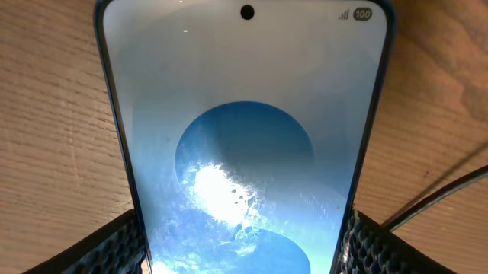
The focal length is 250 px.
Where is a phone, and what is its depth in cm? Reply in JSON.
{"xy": [245, 77], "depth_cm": 7.0}
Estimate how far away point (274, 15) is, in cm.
6.4
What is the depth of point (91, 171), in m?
0.112
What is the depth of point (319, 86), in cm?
7.1
